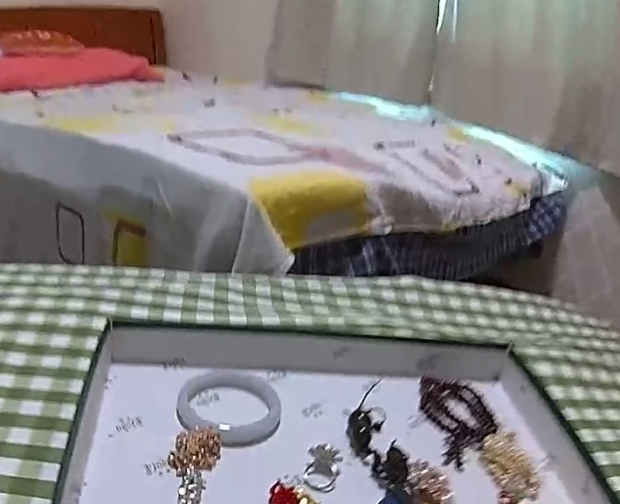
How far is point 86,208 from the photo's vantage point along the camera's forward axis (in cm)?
81.7

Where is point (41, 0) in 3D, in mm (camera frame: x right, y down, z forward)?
(-1216, -1323, 2218)

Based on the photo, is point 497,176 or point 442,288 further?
point 497,176

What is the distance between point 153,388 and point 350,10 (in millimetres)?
1958

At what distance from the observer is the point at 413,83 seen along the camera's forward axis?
75.82 inches

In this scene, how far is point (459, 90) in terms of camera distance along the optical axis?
5.950ft

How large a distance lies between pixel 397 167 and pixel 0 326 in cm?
81.8

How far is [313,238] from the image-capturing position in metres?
0.706

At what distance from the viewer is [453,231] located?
1.058 meters

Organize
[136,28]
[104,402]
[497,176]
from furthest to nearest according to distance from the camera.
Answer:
[136,28] → [497,176] → [104,402]

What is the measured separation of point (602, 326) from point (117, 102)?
4.124 feet

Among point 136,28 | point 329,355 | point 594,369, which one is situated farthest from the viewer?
point 136,28

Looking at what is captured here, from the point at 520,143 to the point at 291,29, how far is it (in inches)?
41.76

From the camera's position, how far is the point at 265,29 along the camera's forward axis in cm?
238.1

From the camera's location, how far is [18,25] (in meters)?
2.112

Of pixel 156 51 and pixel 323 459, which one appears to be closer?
pixel 323 459

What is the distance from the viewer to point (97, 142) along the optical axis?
0.796 metres

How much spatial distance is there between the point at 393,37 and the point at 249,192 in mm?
1532

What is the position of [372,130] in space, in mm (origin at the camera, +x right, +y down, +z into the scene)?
(173, -324, 1402)

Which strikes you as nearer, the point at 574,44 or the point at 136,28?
the point at 574,44

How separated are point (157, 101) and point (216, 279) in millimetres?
1045

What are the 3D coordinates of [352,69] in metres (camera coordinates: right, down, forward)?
(0.190, -0.720, 2.033)

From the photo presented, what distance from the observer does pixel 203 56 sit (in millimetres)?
2651
